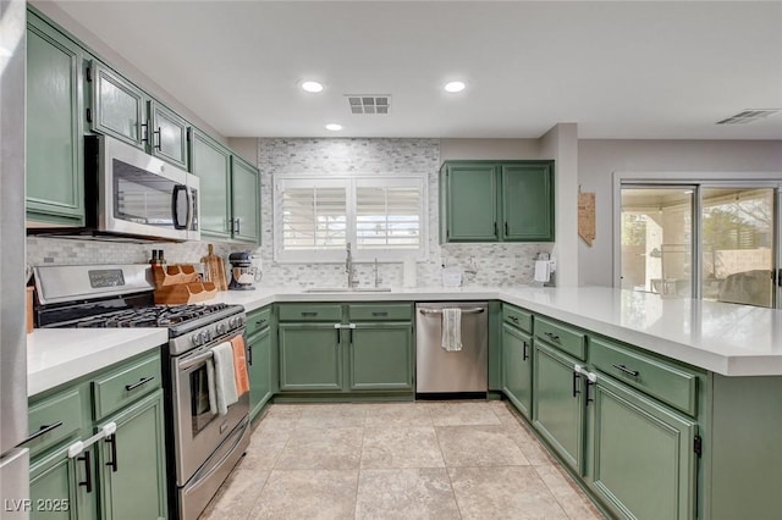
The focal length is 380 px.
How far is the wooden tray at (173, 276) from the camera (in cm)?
256.4
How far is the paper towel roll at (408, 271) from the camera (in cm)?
373.9
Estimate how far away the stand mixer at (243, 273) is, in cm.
343.0
